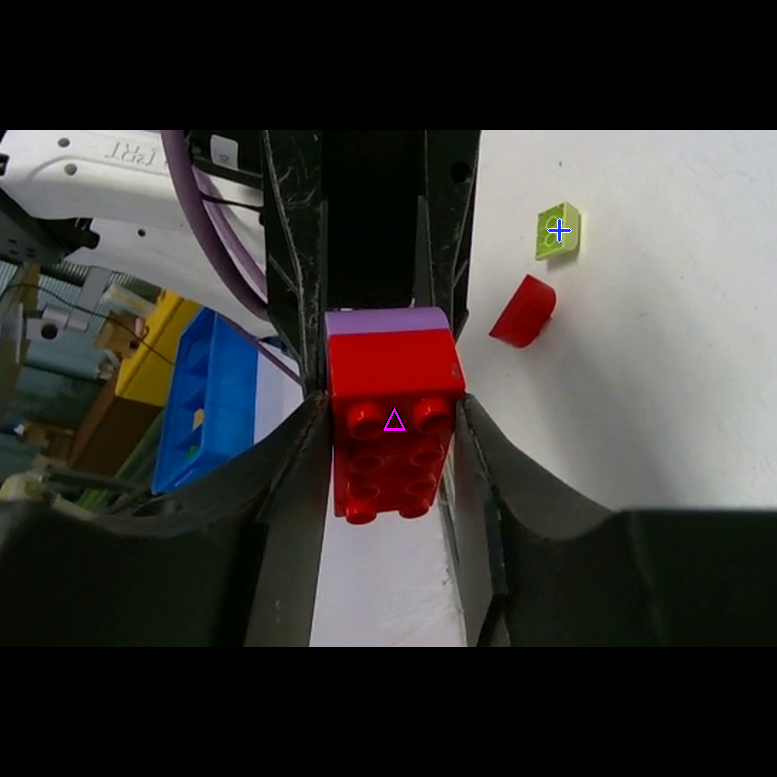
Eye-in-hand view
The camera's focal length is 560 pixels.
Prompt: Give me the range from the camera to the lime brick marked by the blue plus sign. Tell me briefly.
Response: Close to 485 mm.

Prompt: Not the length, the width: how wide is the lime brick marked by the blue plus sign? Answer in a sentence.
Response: It measures about 38 mm.

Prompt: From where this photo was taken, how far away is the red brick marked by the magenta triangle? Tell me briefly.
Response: Depth: 137 mm.

